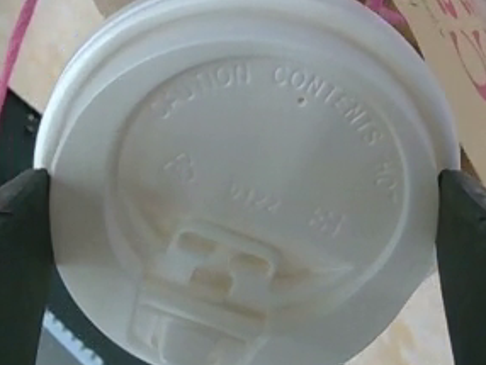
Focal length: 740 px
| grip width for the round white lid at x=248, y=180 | 8.2cm. |
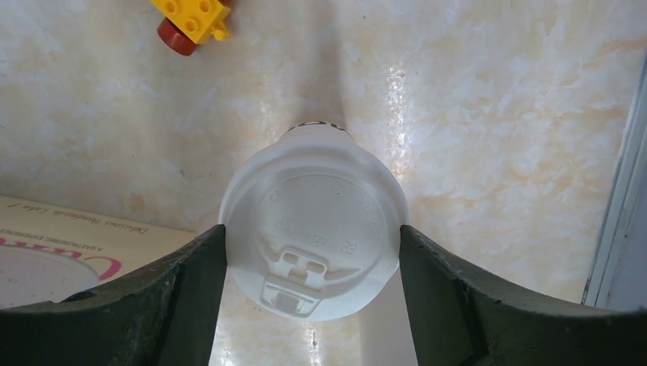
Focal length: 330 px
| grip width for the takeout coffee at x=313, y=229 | 8.1cm. |
